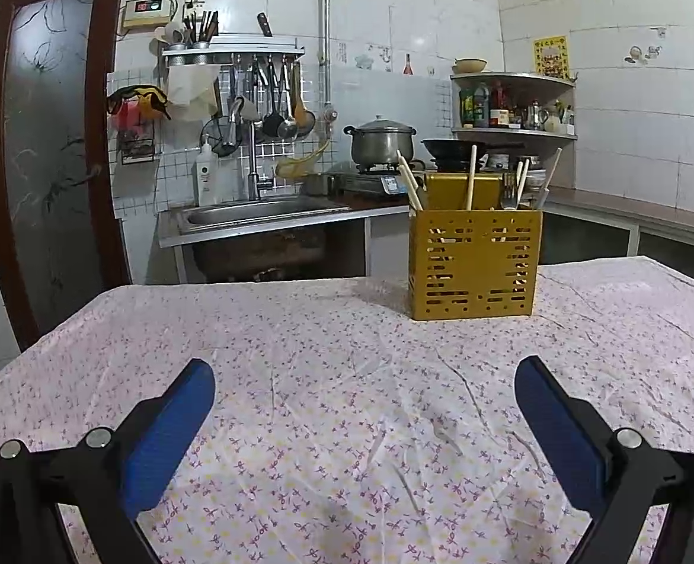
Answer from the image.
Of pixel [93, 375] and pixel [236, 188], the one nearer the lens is pixel [93, 375].
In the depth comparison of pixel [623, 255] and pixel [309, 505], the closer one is pixel [309, 505].
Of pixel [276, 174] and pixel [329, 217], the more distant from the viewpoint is pixel [276, 174].
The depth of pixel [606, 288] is 452 mm.
